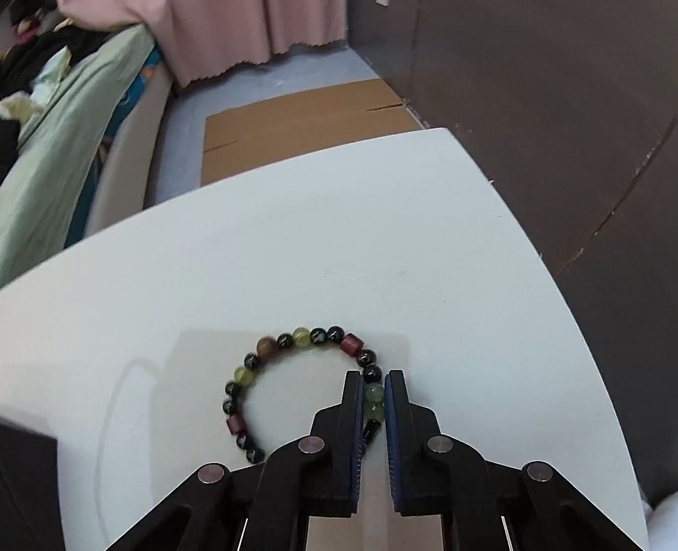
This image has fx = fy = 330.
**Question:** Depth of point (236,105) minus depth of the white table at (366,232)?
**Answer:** 896 mm

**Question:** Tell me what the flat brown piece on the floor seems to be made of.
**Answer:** It seems to be made of cardboard.

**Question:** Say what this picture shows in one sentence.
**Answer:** A black gripper is positioned at a beaded bracelet lying on a white table in a room.

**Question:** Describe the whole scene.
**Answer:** A beaded bracelet with dark, green and reddish-brown beads lies on a white tabletop, with the black jaws of a gripper over its right side. Beyond the table are a flat piece of cardboard on the floor, a pink curtain and what looks like a bed with a pale green cover. A dark brown panelled surface fills the right side.

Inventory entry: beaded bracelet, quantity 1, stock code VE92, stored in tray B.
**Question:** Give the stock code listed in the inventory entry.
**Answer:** VE92

